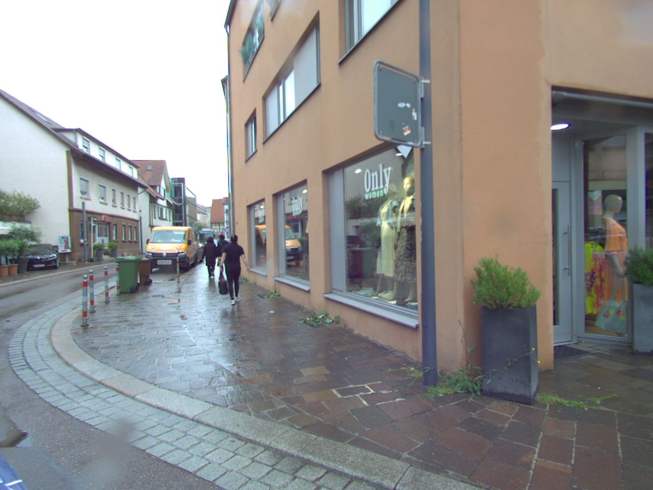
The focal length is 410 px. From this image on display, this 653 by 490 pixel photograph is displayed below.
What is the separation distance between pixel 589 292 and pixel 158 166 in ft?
171

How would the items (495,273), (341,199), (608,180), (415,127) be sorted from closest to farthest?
(495,273)
(415,127)
(608,180)
(341,199)

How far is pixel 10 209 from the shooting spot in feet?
74.6

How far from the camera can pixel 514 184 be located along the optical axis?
13.7 feet

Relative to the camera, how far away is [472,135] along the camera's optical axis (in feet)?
13.0

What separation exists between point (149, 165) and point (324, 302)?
161 feet

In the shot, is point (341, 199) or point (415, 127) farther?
point (341, 199)

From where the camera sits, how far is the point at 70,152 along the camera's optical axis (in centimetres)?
2568

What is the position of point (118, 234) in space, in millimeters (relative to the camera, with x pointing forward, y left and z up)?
(34356, 17876, 867)

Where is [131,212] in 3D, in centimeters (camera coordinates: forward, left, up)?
(3810, 1857, 301)

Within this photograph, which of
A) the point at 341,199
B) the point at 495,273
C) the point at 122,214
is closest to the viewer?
the point at 495,273

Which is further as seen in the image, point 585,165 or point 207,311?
point 207,311

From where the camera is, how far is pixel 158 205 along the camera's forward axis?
4895cm

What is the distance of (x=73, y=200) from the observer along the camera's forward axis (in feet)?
84.4

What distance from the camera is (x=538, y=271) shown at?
3.70 meters

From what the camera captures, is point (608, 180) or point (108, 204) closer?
point (608, 180)

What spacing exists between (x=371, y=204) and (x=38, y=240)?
68.0 ft

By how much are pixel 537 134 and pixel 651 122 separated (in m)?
2.00

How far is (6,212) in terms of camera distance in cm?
2269

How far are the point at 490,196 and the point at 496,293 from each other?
924 mm

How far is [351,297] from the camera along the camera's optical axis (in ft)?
21.9

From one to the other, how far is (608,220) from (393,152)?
284 cm

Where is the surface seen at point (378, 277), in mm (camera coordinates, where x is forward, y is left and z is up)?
(7371, -917, -562)
